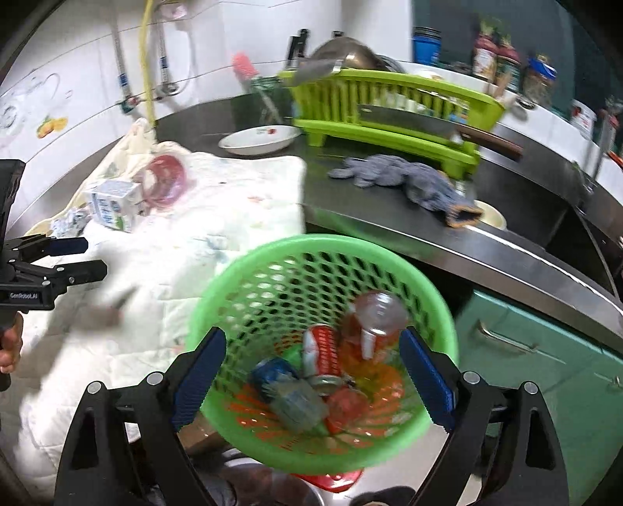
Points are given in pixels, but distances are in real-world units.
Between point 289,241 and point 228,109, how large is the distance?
566 millimetres

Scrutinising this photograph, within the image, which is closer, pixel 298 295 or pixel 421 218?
pixel 421 218

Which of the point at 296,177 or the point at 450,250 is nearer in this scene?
the point at 450,250

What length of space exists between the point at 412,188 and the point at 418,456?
33.54 inches

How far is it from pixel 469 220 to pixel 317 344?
293 millimetres

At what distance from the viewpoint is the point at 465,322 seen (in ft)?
0.95

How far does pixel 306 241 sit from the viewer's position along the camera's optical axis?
1.008ft

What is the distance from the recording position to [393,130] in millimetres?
366

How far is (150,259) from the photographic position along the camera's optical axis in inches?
9.39

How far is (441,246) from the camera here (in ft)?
0.82

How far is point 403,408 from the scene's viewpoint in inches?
8.19

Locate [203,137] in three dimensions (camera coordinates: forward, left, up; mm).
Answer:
(663, 361, 425)

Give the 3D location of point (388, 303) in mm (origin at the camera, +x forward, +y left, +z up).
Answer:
(275, -93, -47)

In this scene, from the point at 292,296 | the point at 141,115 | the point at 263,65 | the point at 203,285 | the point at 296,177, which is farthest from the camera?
the point at 263,65

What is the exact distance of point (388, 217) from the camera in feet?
0.95

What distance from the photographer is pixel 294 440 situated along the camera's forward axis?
0.684 feet

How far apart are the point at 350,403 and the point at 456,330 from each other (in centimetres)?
19.9

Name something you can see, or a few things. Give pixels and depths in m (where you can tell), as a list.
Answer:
- green mesh basket (241, 265)
- grey rag (405, 179): 0.311 m
- white plate (257, 142)
- steel counter (389, 210): 0.300 m
- knife (428, 121): 0.307 m
- blue can (273, 378): 0.291 m
